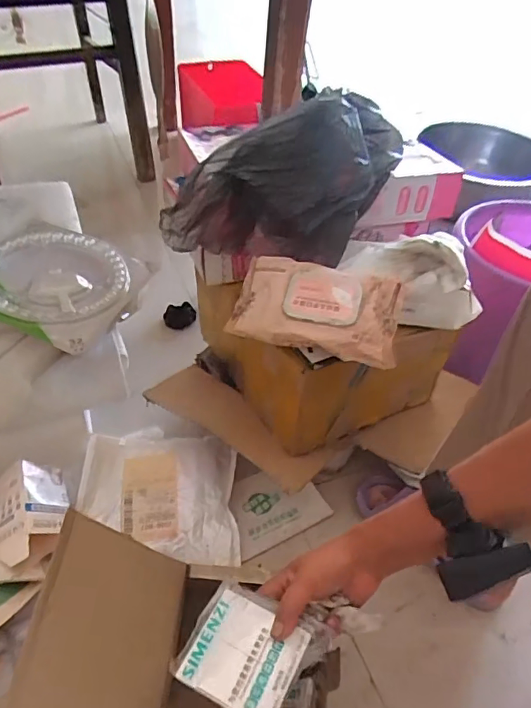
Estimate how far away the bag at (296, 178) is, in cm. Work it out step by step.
Endpoints: (162, 236), (402, 138)
Real span ≈ 30.0 cm
Apparent span = √((402 - 162)² + (236 - 138)²) = 259 px
Focal length ≈ 500 px
Depth = focal length × real span / apparent span = 500 × 30.0 / 259 = 57.9 cm
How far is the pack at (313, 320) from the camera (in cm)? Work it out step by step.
Endpoints: (239, 297), (397, 326)
Real span ≈ 17.6 cm
Apparent span = √((397 - 239)² + (326 - 297)²) = 161 px
Depth = focal length × real span / apparent span = 500 × 17.6 / 161 = 54.7 cm
